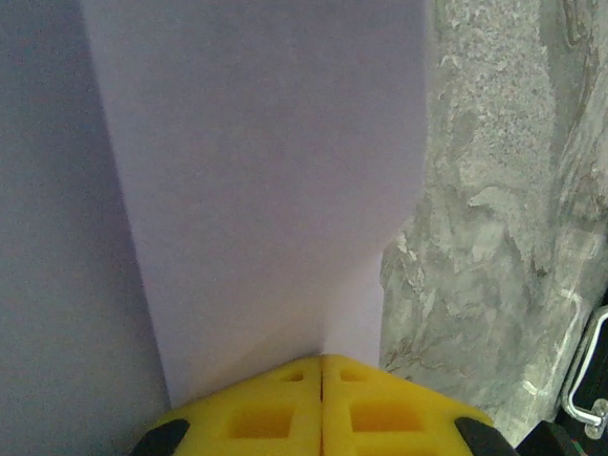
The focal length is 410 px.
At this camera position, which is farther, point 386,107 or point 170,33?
point 386,107

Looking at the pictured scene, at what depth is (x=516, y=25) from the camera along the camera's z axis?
11.2 cm

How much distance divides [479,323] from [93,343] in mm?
145

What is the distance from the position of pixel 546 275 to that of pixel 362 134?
0.587 feet

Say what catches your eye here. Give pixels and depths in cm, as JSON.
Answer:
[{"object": "paper", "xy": [266, 159], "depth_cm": 6.8}]

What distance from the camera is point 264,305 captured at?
0.077 meters

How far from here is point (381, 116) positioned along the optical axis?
0.084 metres

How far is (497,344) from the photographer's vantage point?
18.6 cm

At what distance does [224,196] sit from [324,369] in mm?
40

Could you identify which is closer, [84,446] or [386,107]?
[84,446]

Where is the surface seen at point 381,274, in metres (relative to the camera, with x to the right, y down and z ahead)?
(0.019, 0.011, 0.101)

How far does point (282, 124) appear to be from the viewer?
2.66 inches

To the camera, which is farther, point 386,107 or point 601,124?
point 601,124

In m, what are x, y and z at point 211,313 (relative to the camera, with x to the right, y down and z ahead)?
(-0.015, 0.014, 0.069)

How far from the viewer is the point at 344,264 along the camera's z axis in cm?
9.0

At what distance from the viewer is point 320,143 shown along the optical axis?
0.075 meters

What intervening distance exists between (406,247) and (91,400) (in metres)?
0.076

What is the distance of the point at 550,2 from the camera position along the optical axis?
0.403 ft
